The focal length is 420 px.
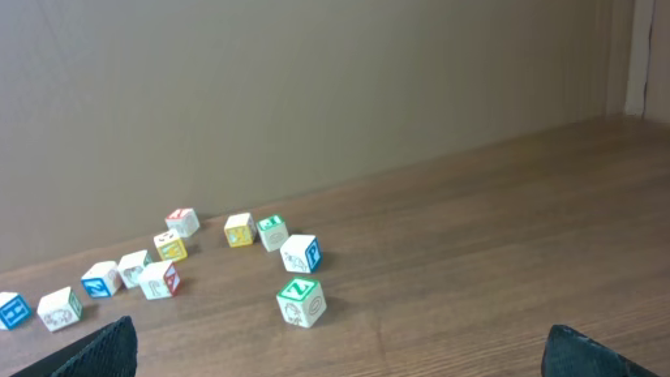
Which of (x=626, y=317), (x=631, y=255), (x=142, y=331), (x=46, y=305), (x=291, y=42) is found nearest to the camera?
(x=626, y=317)

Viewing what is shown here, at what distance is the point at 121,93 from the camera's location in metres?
0.555

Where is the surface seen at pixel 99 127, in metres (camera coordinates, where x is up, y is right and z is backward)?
(0.082, -0.315, -0.568)

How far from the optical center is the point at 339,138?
0.615 m

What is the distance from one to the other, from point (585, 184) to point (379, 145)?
0.273 meters

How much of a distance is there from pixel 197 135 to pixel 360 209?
0.248 meters

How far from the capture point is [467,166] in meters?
0.602

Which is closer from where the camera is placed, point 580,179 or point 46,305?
point 46,305

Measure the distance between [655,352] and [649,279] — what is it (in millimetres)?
80

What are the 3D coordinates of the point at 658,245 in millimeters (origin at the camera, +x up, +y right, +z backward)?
(-51, 289, -370)

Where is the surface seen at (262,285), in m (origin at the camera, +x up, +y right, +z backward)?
(-0.103, -0.077, -0.451)

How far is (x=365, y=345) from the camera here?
1.123ft

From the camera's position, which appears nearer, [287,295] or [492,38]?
[287,295]

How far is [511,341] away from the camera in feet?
1.031

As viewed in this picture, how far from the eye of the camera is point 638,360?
10.90 inches

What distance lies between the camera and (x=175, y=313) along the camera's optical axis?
17.30 inches

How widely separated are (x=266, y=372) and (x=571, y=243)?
0.304 meters

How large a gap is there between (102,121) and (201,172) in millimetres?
143

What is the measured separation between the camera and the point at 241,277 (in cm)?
47.3

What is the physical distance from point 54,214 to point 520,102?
0.702 m

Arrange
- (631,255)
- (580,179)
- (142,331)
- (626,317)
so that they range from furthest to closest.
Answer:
(580,179), (142,331), (631,255), (626,317)

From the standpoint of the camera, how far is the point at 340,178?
2.096 ft
